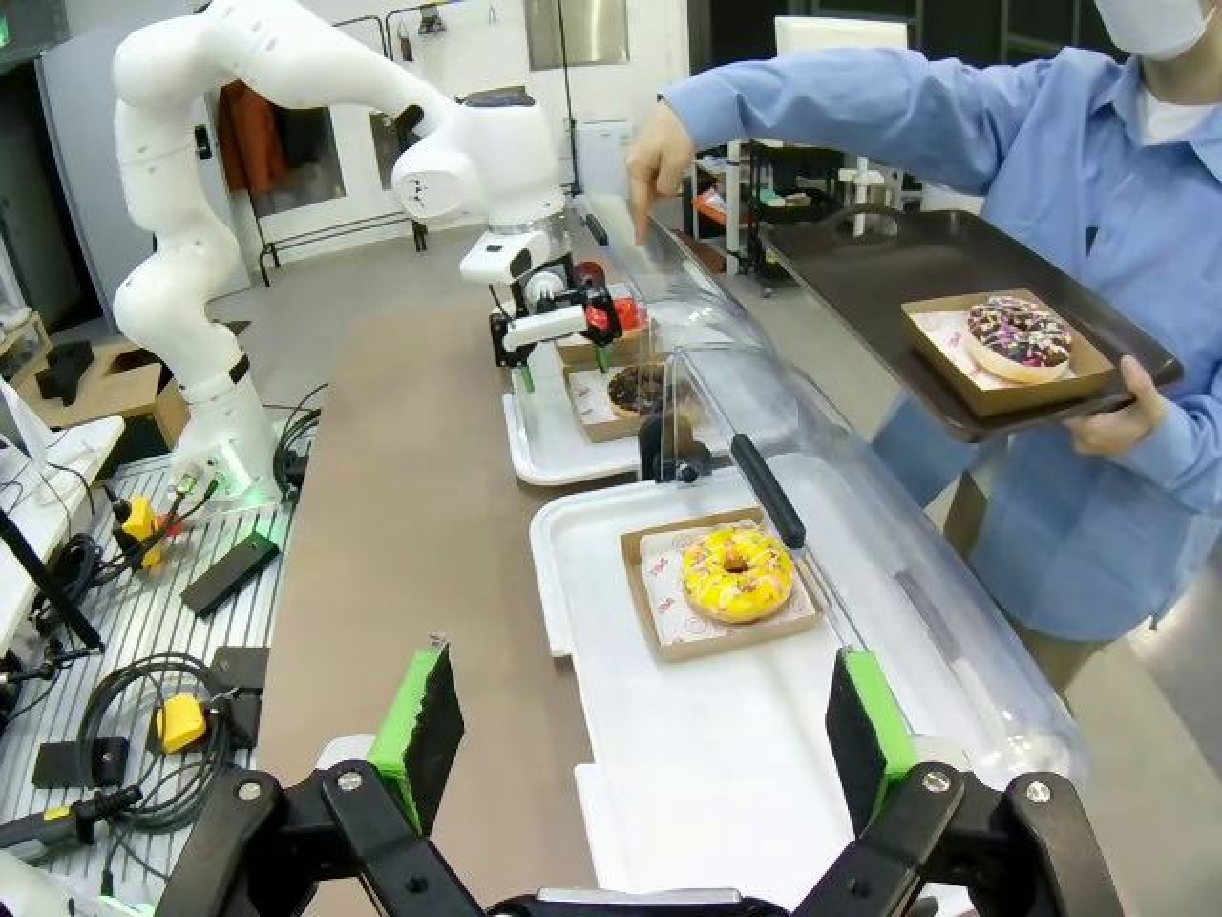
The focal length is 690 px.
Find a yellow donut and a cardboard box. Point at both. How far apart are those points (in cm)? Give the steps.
Yellow donut: pixel (736, 572), depth ≈ 56.4 cm
Cardboard box: pixel (707, 639), depth ≈ 52.3 cm
Difference across the image ≈ 5.4 cm
Depth difference = 56.4 − 52.3 = 4.1 cm
Straight-line distance = √(difference across the image² + depth difference²) = √(5.4² + 4.1²) = 6.8 cm
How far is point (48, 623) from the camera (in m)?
0.737
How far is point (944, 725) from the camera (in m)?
0.450
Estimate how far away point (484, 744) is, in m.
0.481
